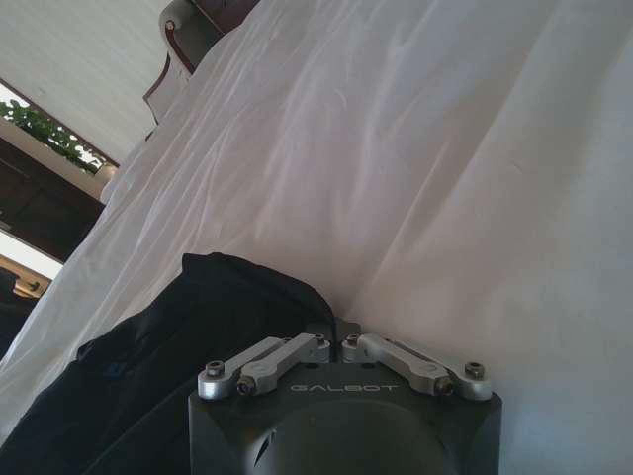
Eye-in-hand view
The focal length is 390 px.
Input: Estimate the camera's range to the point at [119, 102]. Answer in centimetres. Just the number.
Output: 364.6
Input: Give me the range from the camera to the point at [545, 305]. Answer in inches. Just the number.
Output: 5.0
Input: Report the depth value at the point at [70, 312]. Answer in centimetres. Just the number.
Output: 53.2
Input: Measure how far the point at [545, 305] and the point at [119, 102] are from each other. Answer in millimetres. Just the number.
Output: 4217
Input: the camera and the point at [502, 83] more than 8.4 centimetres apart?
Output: yes
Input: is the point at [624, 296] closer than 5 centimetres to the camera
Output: no
